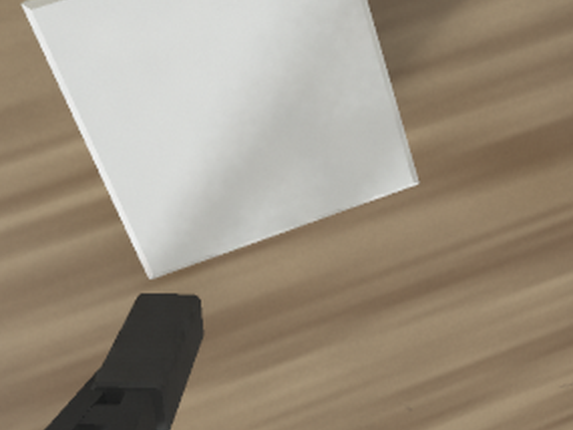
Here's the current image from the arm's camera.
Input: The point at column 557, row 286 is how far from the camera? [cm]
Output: 14.1 cm
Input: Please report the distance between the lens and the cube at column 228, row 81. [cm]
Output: 8.4 cm
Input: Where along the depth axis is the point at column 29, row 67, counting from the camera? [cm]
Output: 11.5 cm
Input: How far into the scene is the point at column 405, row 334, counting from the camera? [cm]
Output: 14.1 cm
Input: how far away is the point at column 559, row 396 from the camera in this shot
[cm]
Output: 15.2 cm
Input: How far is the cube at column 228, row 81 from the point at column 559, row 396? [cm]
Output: 10.5 cm
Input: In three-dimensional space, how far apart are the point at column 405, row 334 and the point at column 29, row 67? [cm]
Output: 7.8 cm
